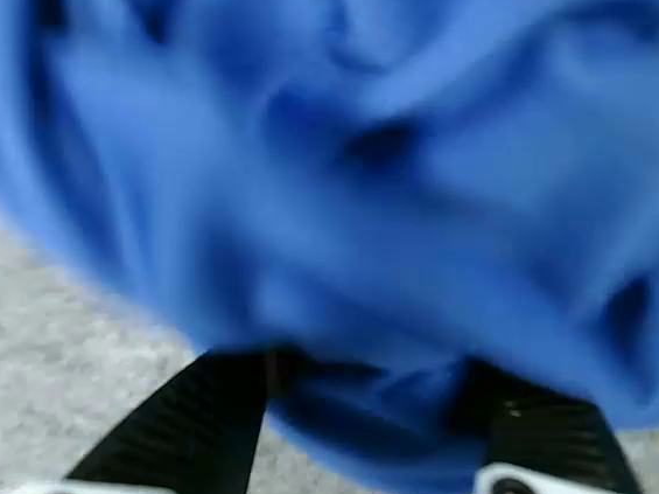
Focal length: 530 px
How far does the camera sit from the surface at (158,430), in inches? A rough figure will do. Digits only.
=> 4
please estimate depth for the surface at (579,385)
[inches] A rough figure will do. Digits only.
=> 4
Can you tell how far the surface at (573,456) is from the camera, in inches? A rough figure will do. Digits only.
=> 3
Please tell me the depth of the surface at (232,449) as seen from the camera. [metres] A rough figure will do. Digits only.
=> 0.09
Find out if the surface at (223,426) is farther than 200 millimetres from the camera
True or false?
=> false
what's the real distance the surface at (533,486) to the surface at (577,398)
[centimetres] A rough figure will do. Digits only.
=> 3
